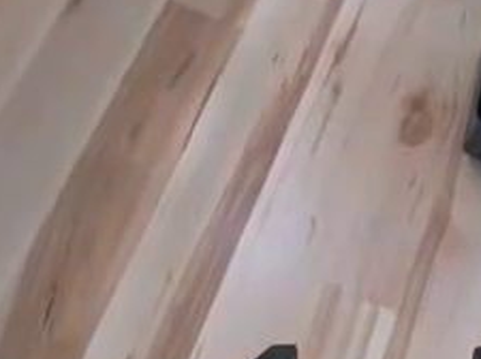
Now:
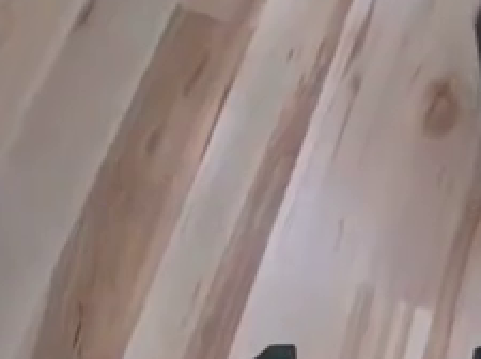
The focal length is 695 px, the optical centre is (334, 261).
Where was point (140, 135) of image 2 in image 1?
[123, 122]
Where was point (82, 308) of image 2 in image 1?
[55, 286]
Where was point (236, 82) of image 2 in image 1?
[221, 78]
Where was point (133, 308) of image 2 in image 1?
[106, 290]
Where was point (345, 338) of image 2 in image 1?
[310, 333]
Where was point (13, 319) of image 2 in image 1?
out of view
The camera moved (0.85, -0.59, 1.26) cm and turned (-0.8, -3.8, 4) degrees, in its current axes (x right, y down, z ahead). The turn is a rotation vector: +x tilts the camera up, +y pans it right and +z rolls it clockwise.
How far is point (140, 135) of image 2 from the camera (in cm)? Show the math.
Same point in image 1: (123, 122)
Lens distortion: small
Without the rotation = (123, 122) rotated by (0.8, 3.8, -4) degrees = (163, 128)
Shift in x = 163 - 140 = 23 px
Pixels from centre = 163 - 334 = -171 px
Depth = (focal length * move right - pixels from centre * move ahead) / shift = (695 * 0.85 - (-171) * 1.26) / 23 = (590.75 - (-215.46)) / 23 = 806.21 / 23 = 35.1 cm
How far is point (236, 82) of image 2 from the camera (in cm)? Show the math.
Same point in image 1: (221, 78)
Lens distortion: small
Without the rotation = (221, 78) rotated by (0.8, 3.8, -4) degrees = (255, 76)
Shift in x = 255 - 236 = 19 px
Pixels from centre = 255 - 334 = -79 px
Depth = (focal length * move right - pixels from centre * move ahead) / shift = (695 * 0.85 - (-79) * 1.26) / 19 = (590.75 - (-99.54)) / 19 = 690.29 / 19 = 36.3 cm
